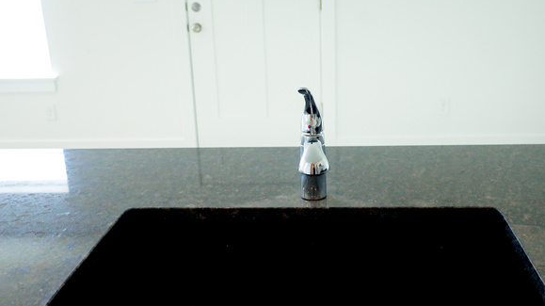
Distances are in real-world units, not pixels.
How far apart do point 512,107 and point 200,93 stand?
2098 millimetres

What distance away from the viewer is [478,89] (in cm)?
394

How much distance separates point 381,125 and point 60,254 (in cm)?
336

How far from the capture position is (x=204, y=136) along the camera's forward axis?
13.7 feet

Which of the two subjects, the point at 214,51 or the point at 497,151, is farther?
the point at 214,51

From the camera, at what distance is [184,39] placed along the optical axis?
3.96 meters

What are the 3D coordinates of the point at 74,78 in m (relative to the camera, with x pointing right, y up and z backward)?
(-1.33, 0.50, -4.13)

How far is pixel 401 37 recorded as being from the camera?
3878mm

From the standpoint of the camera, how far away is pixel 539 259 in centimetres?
82

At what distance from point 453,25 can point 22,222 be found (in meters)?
3.35

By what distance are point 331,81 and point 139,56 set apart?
128 cm

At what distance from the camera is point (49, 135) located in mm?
4270

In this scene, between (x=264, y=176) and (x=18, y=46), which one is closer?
(x=264, y=176)

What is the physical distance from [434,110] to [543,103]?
2.37ft

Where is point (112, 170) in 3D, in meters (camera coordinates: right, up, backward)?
(-0.35, -0.04, -1.32)

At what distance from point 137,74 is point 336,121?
1.37 meters

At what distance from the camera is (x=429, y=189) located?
44.3 inches

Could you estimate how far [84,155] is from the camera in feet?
4.81

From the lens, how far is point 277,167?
1314 millimetres

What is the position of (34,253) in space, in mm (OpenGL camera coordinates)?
(-356, -152, -903)

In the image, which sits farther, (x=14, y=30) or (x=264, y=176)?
(x=14, y=30)
